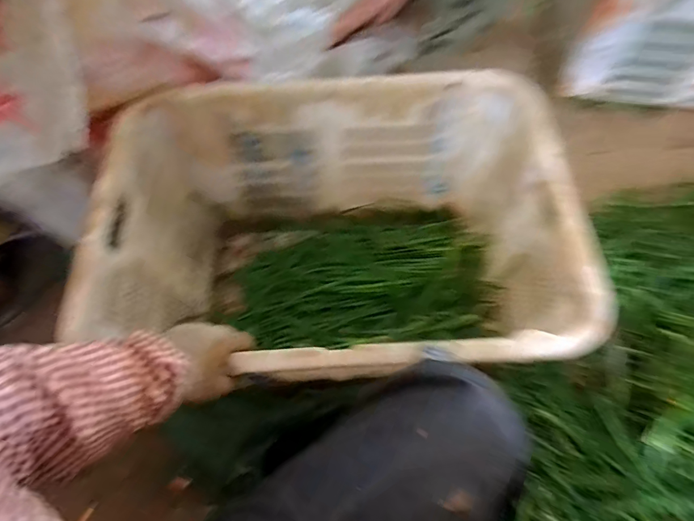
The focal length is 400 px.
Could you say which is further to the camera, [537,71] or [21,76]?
[537,71]

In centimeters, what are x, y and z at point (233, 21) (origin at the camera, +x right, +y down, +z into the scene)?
(-19.3, -40.5, 67.2)

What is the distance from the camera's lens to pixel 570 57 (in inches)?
37.03

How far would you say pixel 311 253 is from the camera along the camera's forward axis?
2.774 feet

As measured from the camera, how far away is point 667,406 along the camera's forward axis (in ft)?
1.82

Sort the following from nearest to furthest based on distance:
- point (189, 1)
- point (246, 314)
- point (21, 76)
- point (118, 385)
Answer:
point (118, 385) < point (21, 76) < point (189, 1) < point (246, 314)

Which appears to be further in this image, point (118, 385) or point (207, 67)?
point (207, 67)

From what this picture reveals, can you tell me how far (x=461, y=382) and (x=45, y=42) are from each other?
0.70m

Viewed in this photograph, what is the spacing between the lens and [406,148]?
788 mm

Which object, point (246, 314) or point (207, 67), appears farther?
point (246, 314)

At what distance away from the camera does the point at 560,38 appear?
1.12 meters

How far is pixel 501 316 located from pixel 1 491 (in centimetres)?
67.6

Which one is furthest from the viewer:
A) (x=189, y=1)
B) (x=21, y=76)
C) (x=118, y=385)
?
(x=189, y=1)

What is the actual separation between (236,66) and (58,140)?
30.3 centimetres

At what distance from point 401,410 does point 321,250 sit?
526mm

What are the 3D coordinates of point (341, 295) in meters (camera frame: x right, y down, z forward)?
(-0.012, 0.069, 0.774)

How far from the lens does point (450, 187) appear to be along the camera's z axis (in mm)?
843

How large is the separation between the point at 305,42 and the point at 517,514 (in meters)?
0.83

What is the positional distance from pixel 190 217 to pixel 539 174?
61.8cm

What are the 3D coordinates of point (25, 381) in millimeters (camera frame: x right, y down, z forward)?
(-234, 88, 288)

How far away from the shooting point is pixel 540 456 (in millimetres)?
578

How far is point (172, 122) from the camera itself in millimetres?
679

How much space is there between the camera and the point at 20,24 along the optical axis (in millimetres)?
539
